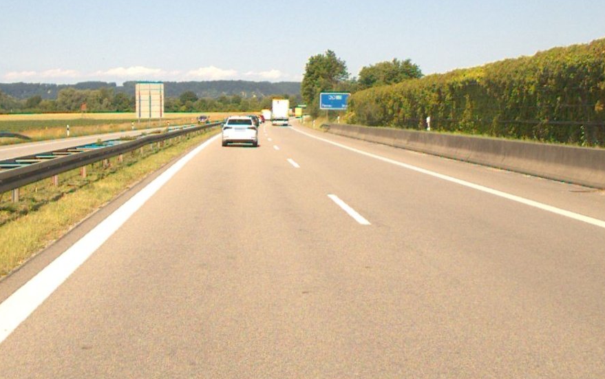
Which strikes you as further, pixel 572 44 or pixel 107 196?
pixel 572 44

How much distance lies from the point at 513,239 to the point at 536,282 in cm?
381

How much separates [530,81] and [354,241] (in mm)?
25179

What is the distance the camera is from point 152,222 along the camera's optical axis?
16.2 m

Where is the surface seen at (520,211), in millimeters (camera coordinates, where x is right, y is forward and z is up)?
(3609, 18615, -339)

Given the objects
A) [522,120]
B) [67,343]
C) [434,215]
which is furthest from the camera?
[522,120]

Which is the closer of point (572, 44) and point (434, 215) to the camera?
point (434, 215)

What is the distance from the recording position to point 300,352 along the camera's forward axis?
24.9 ft

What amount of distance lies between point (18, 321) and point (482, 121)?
3966cm

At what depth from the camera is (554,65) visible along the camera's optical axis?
3498 centimetres

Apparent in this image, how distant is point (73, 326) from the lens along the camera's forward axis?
27.7ft

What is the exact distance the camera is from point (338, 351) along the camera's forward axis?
7.63m

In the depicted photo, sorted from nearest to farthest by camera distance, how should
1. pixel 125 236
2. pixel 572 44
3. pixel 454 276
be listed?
1. pixel 454 276
2. pixel 125 236
3. pixel 572 44

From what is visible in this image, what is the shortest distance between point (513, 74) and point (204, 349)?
111 ft

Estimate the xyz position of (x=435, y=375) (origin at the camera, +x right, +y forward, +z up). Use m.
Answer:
(0.81, 6.93, -1.08)

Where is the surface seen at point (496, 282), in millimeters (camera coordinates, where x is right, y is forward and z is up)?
(1847, 10771, -842)

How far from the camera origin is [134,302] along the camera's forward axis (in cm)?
955

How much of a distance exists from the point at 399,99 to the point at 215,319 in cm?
6141

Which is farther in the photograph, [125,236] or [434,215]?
[434,215]

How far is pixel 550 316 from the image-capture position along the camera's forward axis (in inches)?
356

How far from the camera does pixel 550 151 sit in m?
30.1

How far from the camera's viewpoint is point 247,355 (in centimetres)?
746

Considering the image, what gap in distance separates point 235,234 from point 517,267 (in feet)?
13.9
